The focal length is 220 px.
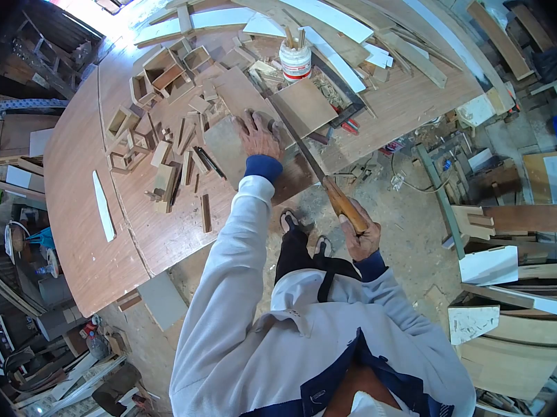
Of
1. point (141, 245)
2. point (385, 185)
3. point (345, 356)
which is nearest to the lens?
point (345, 356)

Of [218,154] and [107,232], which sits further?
[107,232]

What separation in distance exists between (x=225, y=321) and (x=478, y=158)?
69.43 inches

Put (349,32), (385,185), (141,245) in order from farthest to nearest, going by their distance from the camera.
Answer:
1. (385,185)
2. (141,245)
3. (349,32)

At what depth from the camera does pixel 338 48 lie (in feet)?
1.545

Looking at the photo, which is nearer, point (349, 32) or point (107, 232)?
point (349, 32)

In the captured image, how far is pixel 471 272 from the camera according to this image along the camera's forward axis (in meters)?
1.140

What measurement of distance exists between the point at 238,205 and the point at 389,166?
115.9 centimetres

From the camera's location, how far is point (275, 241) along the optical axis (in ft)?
4.266

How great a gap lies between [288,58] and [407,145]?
1.144m

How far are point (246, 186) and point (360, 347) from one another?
0.351m

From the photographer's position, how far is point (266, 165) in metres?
0.458

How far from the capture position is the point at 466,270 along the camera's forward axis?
1.143 meters

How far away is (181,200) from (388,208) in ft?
3.926

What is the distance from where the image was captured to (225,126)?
522mm

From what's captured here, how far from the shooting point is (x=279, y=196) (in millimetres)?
552

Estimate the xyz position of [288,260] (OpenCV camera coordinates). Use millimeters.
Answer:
(37, 194, 781)

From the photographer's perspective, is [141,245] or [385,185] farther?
[385,185]

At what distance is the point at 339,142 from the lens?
52.1 centimetres

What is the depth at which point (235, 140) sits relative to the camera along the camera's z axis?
516 mm

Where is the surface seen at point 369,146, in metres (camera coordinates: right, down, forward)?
(0.238, -0.164, 0.512)

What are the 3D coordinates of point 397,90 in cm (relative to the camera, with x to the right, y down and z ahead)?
(35.4, -35.6, 49.5)

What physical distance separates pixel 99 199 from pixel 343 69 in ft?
3.165
